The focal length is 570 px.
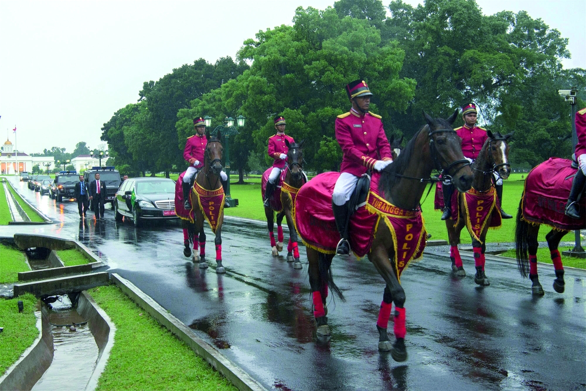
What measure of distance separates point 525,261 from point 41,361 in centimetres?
737

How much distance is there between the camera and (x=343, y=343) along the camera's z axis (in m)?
6.64

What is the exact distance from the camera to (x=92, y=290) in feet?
33.5

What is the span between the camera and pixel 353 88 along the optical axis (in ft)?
23.2

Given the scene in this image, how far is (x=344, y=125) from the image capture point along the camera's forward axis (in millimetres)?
6938

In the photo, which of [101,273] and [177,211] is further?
[177,211]

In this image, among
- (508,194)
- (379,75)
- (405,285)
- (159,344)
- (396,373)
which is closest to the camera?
(396,373)

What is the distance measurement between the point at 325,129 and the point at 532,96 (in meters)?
22.7

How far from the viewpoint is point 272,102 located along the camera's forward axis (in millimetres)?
45938

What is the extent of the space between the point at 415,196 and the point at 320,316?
1.93m

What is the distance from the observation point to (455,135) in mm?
5977

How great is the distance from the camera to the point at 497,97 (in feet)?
164

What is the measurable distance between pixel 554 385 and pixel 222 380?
3.04 m

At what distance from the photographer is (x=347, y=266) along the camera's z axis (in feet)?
39.1

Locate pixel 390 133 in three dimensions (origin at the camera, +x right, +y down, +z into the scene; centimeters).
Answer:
(837, -533, 4919)

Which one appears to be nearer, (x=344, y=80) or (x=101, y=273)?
(x=101, y=273)

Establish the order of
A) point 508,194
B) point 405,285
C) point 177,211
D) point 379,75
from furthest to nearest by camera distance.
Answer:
1. point 379,75
2. point 508,194
3. point 177,211
4. point 405,285

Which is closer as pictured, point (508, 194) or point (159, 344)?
point (159, 344)

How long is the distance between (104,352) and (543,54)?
56.5 meters

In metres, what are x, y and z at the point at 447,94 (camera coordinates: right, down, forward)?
(13.06, -8.54, 48.31)

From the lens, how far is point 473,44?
50.0 meters

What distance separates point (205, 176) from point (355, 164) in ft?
19.1

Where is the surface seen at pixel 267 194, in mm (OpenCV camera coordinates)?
(-619, -14, 13922)
